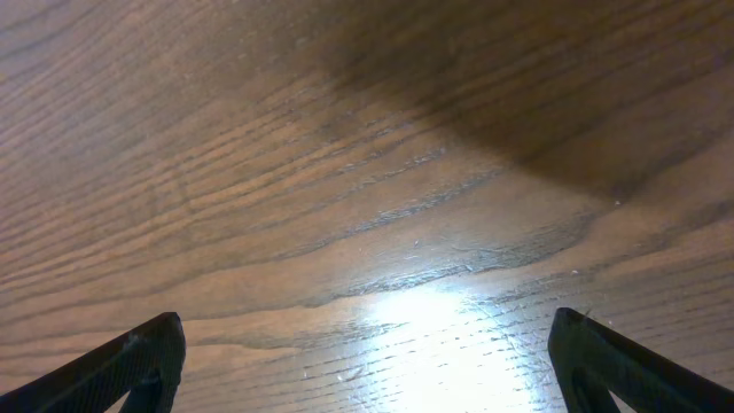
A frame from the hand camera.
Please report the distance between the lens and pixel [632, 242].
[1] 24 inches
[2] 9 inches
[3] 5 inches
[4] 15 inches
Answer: [3]
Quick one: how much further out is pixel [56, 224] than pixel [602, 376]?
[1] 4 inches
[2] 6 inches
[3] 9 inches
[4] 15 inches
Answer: [2]
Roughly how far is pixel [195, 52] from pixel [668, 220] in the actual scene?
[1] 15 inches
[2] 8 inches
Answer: [2]
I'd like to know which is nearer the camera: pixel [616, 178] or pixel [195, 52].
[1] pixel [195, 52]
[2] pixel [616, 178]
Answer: [2]
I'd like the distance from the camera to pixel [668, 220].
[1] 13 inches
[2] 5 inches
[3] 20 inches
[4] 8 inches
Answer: [2]
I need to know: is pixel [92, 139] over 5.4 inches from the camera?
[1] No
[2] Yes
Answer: [2]
